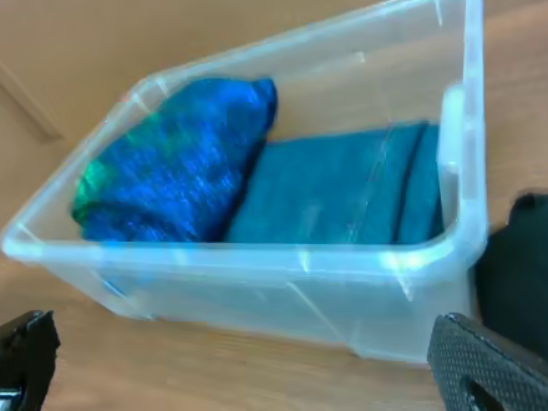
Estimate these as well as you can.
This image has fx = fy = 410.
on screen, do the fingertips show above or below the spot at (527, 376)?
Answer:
Above.
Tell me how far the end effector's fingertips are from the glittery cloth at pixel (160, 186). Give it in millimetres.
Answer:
268 mm.
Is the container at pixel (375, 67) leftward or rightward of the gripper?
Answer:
Right.
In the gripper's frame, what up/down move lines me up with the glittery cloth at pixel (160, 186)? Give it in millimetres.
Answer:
Down by 75 mm.
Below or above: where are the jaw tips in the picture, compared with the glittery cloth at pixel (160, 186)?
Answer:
Below.
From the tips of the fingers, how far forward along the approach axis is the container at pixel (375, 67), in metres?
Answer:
0.328 m.
